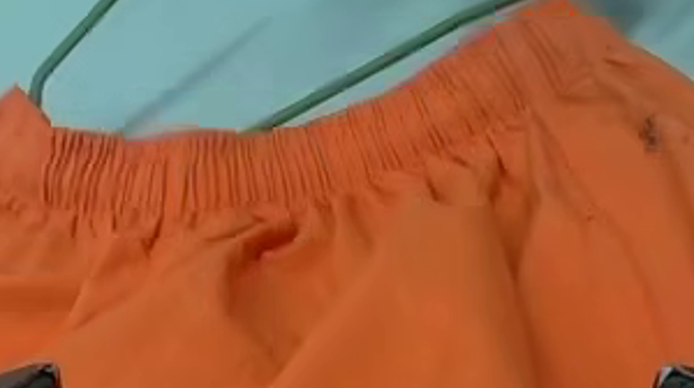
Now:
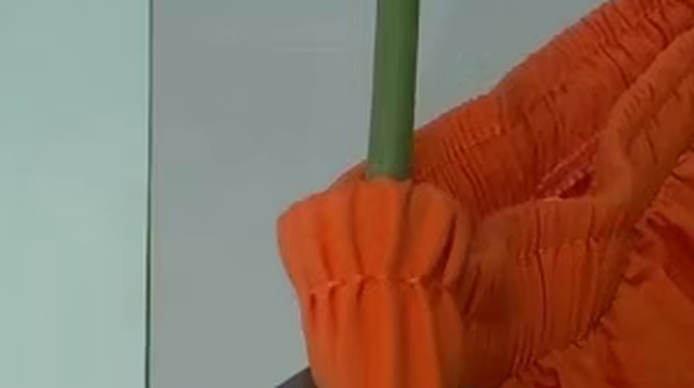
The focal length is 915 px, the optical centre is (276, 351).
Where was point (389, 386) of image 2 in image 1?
moved
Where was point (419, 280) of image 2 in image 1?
moved
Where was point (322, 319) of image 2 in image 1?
moved
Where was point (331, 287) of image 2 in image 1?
moved
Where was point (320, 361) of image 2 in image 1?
moved
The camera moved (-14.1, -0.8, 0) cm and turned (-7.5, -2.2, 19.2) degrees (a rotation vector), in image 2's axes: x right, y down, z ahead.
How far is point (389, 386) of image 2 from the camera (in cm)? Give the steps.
In image 1: it moved, so can't triangulate
Depth by eye ≈ 7.4 cm
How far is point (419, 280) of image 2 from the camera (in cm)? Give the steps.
In image 1: it moved, so can't triangulate
Depth by eye ≈ 7.9 cm
